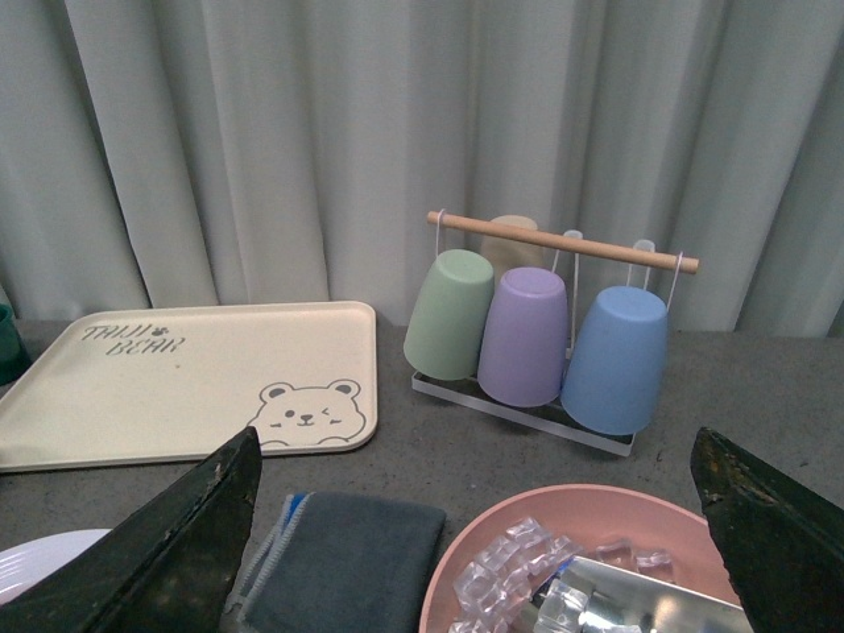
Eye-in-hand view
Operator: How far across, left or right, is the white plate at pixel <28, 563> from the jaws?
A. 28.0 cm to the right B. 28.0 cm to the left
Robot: B
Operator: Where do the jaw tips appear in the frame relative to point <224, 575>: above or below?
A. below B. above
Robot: B
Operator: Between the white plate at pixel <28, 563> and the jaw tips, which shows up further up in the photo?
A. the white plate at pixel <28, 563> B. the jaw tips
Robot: B
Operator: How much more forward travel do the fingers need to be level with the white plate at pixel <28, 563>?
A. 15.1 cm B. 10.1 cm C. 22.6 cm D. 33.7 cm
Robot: A
